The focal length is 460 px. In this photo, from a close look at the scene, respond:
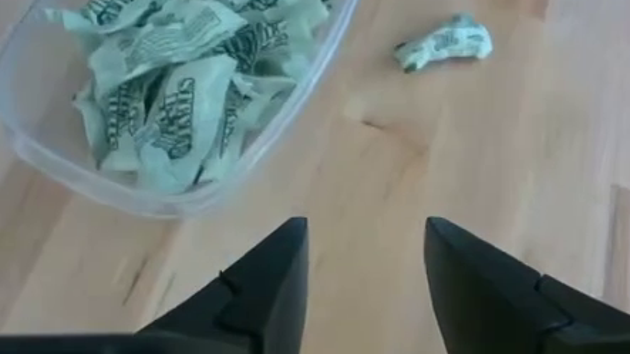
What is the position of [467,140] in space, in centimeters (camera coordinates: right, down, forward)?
(7.0, -1.7, 21.0)

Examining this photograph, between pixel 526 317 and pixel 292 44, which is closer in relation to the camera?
pixel 526 317

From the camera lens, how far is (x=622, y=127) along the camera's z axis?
0.725 feet

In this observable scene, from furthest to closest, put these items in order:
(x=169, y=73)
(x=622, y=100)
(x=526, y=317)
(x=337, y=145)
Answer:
(x=622, y=100)
(x=337, y=145)
(x=169, y=73)
(x=526, y=317)

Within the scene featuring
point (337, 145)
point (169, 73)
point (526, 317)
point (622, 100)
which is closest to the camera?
point (526, 317)

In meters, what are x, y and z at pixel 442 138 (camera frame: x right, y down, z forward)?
(0.058, -0.018, 0.209)

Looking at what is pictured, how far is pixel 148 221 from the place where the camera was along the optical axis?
18.5cm

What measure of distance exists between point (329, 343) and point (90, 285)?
92 mm

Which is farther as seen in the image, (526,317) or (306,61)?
(306,61)

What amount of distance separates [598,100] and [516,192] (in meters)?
0.07

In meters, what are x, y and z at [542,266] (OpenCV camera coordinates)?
(0.097, 0.038, 0.195)

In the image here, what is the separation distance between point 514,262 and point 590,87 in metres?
0.19

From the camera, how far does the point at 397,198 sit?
0.649 feet

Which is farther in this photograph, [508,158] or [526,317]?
[508,158]

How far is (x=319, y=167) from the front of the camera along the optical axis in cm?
19.9

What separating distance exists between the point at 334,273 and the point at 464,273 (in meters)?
0.11

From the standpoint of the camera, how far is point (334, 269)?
0.19m

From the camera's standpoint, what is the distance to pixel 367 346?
178 mm

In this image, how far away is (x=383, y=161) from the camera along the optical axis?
7.98 inches

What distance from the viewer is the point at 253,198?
0.19 m

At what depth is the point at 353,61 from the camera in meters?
0.22

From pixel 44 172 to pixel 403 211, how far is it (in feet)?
0.48

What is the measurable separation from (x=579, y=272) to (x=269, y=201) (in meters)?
0.14
